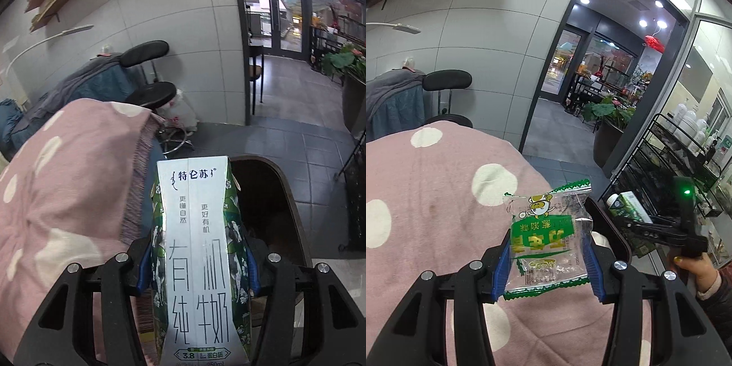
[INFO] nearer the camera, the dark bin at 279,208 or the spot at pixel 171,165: the spot at pixel 171,165
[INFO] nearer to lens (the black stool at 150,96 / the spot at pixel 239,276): the spot at pixel 239,276
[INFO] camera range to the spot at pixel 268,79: 196.6 cm
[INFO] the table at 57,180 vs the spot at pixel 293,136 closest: the table at 57,180
